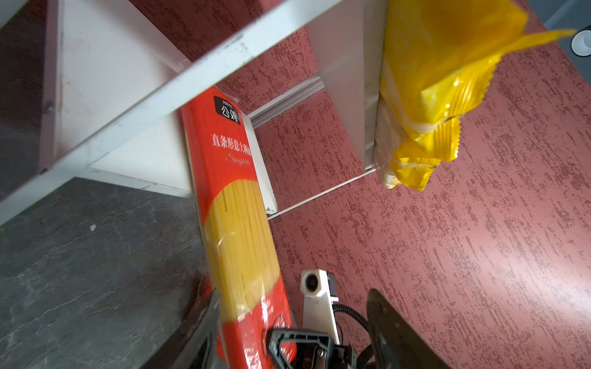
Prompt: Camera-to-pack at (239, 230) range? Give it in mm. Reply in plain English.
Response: The pack at (239, 230) has a depth from the camera of 204mm.

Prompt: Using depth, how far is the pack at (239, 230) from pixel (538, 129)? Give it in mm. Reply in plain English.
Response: Pixel (538, 129) lies at a distance from the pack at (239, 230) of about 794mm.

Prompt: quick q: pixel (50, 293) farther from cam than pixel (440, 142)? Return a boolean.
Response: True

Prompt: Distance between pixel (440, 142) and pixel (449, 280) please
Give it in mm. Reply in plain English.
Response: The vector from pixel (440, 142) to pixel (449, 280) has a length of 627mm.

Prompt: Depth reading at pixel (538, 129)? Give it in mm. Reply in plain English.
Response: Pixel (538, 129) is at a depth of 544mm.

